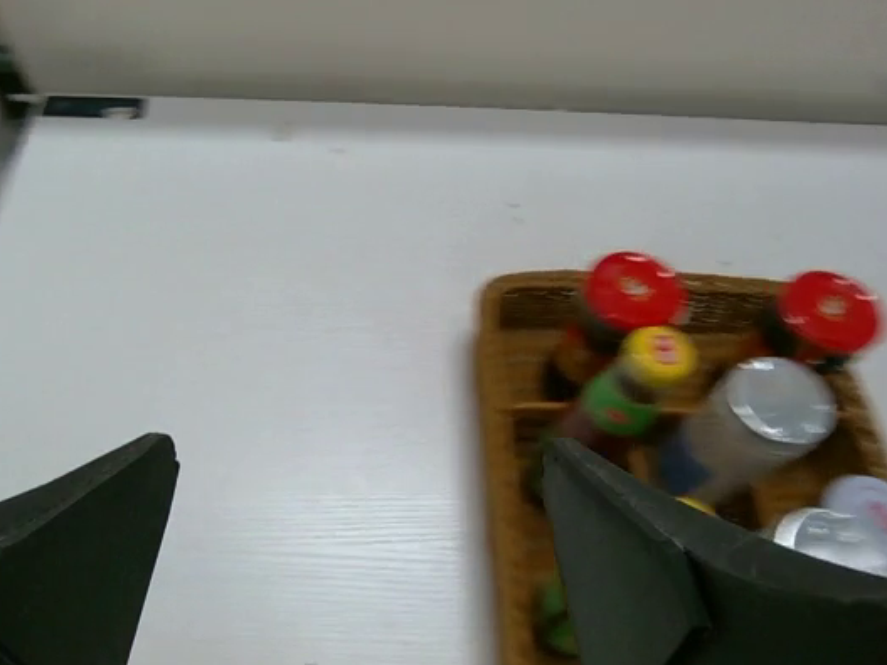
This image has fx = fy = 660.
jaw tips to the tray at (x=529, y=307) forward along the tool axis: 319 mm.
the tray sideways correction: Right by 130 mm.
